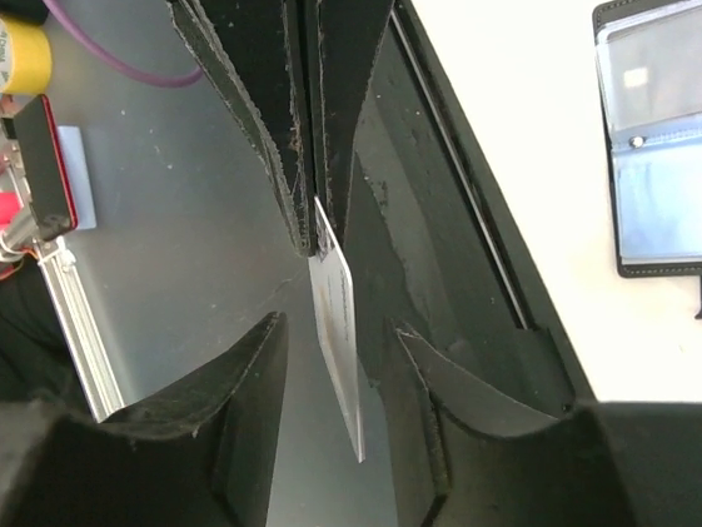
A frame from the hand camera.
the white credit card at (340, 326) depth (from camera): 13.3 cm
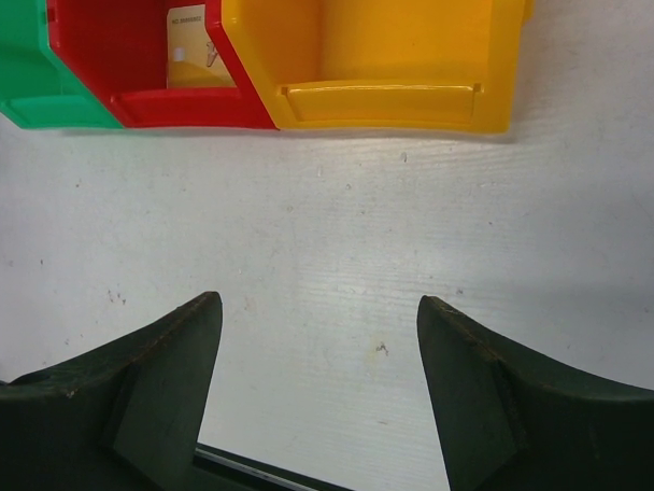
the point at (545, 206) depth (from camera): 21.2 cm
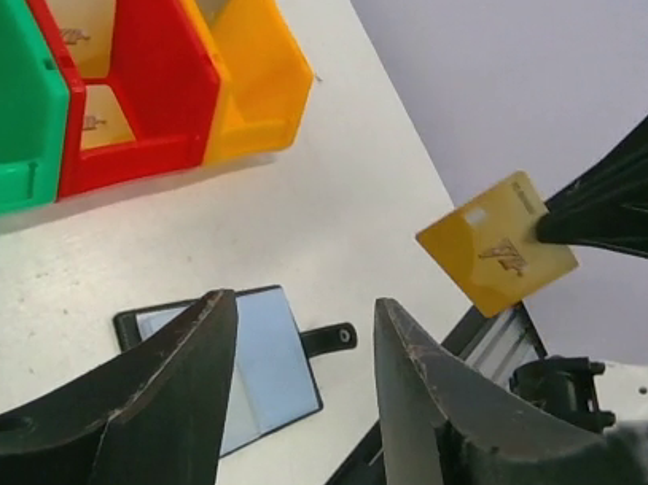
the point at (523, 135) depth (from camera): 80.1 cm
